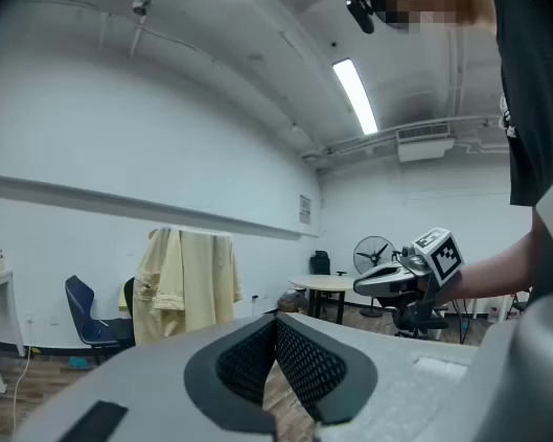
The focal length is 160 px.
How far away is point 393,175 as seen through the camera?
2.684 meters

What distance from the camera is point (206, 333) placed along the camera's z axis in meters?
0.073

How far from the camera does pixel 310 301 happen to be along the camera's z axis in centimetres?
191.4

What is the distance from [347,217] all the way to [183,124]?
3201mm

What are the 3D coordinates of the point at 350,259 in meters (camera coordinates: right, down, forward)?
(1.515, 0.775, 2.987)

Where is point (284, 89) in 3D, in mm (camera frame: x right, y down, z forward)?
(118, -1888, 1926)

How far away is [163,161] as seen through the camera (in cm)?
132.0

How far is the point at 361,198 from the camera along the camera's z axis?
3.055m

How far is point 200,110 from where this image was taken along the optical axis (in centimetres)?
160.9

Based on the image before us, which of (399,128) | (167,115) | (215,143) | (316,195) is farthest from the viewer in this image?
(316,195)

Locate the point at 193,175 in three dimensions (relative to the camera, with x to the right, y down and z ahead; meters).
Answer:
(-0.875, -0.500, 1.558)

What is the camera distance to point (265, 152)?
2.400m

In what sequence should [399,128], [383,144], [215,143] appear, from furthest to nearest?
1. [383,144]
2. [399,128]
3. [215,143]

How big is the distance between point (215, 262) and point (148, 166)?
1.327m

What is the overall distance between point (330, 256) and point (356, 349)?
3485 millimetres

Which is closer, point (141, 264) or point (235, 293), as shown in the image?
point (141, 264)

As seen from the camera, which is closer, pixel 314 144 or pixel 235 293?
pixel 235 293

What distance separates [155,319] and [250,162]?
2105mm

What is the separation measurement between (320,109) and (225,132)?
1521mm

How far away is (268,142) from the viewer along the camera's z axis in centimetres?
246.1

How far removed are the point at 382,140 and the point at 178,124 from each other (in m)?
3.166

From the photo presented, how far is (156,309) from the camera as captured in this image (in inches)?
16.24
